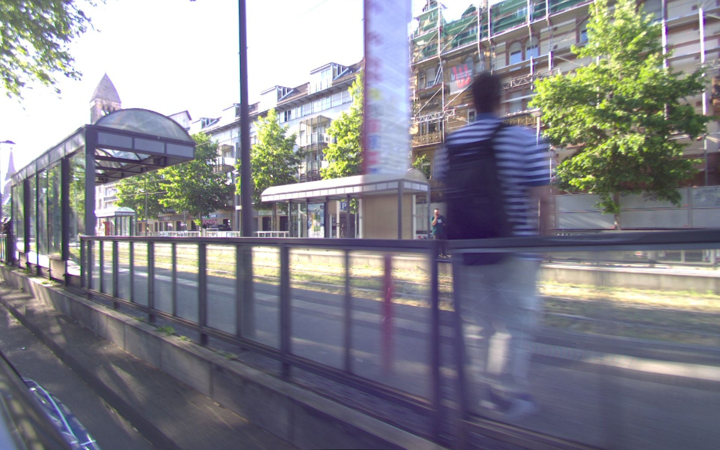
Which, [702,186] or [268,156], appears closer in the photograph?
[702,186]

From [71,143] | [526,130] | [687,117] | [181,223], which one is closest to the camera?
[526,130]

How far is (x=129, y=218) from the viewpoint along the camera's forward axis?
35029 millimetres

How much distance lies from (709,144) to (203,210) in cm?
4627

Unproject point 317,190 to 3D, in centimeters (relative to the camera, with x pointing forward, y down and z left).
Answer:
(1571, -135, 158)

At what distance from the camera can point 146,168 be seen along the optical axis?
8.92 m

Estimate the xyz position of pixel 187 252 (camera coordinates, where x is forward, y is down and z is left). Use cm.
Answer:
(2221, 167, 989)

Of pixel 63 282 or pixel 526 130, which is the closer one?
pixel 526 130

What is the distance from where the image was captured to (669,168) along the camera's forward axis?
18.0 m

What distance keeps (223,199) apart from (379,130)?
47661 millimetres

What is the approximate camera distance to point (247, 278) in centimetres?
1025

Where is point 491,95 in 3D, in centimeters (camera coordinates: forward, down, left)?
(182, -61, -66)

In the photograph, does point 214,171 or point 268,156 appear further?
point 214,171

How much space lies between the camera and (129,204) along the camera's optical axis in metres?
54.5

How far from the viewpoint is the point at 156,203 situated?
54.5 metres

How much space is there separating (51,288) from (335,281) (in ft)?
18.7

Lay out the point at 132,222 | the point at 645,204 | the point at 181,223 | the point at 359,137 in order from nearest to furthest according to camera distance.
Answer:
the point at 359,137, the point at 645,204, the point at 132,222, the point at 181,223

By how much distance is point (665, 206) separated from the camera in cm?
1920

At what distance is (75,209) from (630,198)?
78.7 feet

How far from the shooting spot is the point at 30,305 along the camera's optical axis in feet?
23.2

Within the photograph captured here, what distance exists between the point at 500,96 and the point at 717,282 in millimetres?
8725

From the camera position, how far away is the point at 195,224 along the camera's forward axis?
47967mm

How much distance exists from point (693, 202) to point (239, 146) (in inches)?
923
